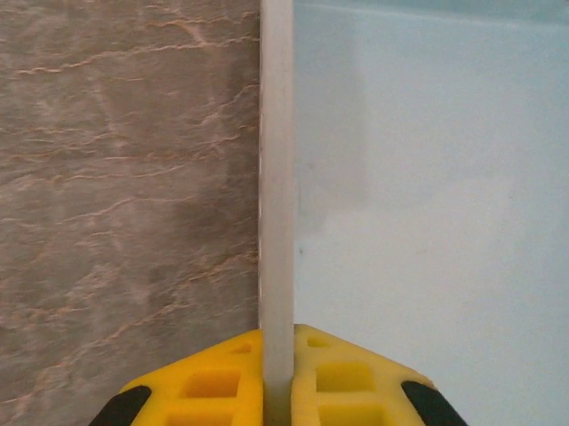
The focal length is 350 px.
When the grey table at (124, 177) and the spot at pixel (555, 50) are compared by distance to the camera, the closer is the grey table at (124, 177).
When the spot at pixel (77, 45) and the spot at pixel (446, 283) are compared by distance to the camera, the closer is the spot at pixel (77, 45).
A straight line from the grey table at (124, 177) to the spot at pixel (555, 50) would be 8 inches long.
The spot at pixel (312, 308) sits 6 inches from the camera.
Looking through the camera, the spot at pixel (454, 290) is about 6 inches away.
